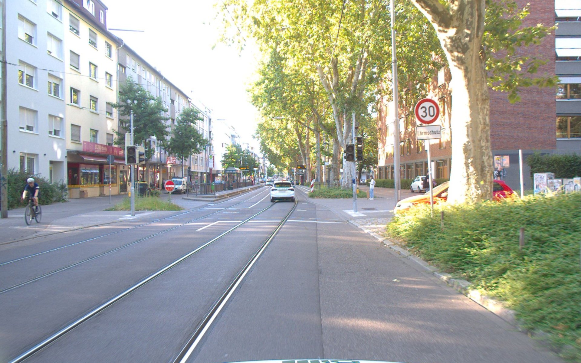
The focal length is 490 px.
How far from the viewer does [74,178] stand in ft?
136

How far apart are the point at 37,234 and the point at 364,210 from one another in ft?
46.3

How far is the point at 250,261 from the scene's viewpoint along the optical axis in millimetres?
9357

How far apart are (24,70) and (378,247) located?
29.6 meters

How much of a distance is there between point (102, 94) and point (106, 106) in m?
1.29

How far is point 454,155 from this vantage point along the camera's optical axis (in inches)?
509

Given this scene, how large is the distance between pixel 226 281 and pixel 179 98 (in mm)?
75457

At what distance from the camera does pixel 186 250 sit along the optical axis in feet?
35.9

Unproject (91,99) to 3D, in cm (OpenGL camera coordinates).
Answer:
(-1806, 663, -4326)

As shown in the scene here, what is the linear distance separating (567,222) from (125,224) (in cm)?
1506

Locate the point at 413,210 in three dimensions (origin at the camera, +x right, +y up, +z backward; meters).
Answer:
(3.11, -0.82, -12.89)

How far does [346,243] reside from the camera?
479 inches

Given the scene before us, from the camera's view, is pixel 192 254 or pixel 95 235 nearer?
pixel 192 254

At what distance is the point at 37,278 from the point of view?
26.1 ft

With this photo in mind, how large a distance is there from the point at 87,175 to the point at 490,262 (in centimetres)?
4814

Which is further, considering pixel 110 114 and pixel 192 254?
pixel 110 114

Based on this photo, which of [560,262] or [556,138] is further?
[556,138]

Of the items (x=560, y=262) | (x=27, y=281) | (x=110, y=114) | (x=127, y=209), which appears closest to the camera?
(x=560, y=262)

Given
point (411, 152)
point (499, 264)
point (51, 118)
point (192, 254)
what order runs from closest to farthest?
point (499, 264) → point (192, 254) → point (51, 118) → point (411, 152)

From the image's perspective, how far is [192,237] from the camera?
43.4 feet

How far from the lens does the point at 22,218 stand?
2177 centimetres

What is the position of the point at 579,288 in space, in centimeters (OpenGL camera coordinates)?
(291, -107, -500)

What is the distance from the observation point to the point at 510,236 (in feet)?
24.7
